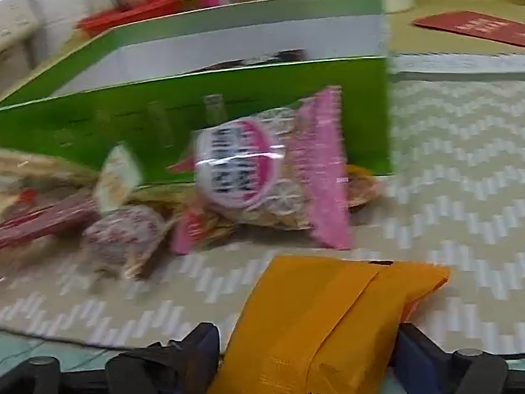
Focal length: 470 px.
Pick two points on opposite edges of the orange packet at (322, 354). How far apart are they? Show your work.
True span ≈ 4.6 cm
Edges: (238, 318), (382, 381)
Span in pixels = √((382 - 238)² + (381 - 318)²) = 157 px
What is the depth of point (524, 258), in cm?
19.3
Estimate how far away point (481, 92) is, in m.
0.343
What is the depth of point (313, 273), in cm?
14.8
